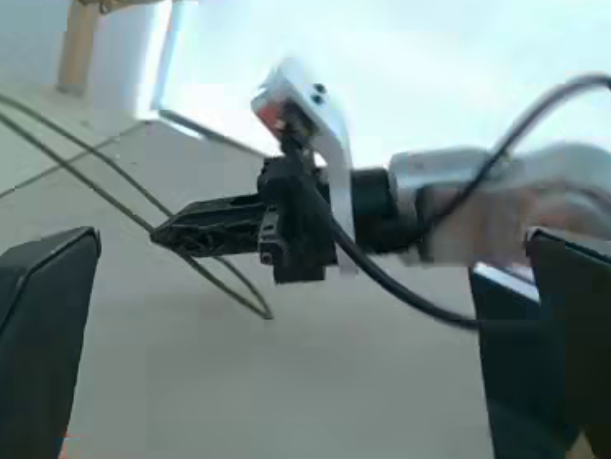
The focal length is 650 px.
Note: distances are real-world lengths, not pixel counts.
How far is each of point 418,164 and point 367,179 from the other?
3.1cm

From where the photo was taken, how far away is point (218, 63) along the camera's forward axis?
3.059 feet

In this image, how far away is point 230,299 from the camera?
47.5 centimetres

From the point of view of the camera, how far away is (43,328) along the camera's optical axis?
3.04 inches

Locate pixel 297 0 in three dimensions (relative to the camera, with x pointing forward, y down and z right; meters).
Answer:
(0.883, -0.315, -0.012)

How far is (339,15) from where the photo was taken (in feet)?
2.884

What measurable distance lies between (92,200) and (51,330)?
51.0 cm

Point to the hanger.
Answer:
[40, 135]

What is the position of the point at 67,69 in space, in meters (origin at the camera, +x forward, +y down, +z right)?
(0.798, -0.204, -0.303)

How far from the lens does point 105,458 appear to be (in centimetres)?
31.4

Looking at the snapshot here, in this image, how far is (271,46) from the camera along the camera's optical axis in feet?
2.989

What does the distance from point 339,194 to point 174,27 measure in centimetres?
66.1

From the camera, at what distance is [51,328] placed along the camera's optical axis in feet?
0.265

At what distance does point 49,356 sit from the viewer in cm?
8.0

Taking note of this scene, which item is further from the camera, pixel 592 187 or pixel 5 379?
pixel 592 187

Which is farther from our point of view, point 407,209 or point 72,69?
point 72,69

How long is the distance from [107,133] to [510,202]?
531 mm
